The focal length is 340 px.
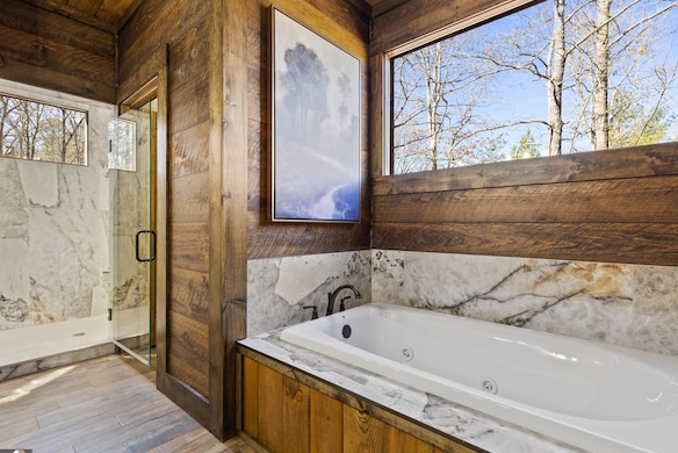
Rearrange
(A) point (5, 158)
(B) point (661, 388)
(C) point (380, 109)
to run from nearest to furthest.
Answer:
(B) point (661, 388) < (C) point (380, 109) < (A) point (5, 158)

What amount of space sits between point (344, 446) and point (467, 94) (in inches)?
82.2

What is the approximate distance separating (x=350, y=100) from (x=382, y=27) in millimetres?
651

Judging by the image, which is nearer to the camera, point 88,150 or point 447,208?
point 447,208

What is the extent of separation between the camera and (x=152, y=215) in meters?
2.31

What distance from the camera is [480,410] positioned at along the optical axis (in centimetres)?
103

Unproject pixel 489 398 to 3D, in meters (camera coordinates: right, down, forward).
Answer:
(0.44, 0.51, 1.02)

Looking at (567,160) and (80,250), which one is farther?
(80,250)

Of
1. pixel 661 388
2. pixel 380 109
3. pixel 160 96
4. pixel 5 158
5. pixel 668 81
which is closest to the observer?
pixel 661 388

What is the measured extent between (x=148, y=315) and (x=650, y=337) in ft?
9.46

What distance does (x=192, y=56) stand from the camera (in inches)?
73.2

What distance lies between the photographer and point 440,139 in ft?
7.61

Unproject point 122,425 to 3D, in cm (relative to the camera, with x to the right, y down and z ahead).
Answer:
(-114, 104, 175)

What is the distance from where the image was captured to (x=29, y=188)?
3072 mm

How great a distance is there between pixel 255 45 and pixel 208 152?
627mm

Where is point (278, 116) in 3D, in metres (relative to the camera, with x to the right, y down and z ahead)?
(-0.33, -0.60, 1.85)

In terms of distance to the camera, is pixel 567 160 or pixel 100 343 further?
pixel 100 343

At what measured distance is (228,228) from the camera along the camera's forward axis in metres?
1.64

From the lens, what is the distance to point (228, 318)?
5.39ft

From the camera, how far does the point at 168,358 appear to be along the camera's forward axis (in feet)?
6.75

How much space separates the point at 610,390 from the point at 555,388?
0.20m

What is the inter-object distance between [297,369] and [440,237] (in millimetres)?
1267

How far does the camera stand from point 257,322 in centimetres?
178
